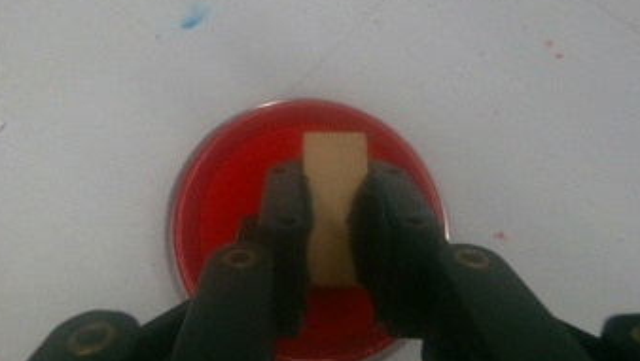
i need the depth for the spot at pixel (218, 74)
about 14.2 cm

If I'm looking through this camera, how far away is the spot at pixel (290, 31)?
about 15.1 cm

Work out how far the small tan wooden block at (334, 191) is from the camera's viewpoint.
about 9.5 cm

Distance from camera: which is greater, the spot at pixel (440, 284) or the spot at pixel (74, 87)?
the spot at pixel (74, 87)

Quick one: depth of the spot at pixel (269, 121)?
about 12.2 cm

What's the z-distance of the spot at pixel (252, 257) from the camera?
about 7.2 cm

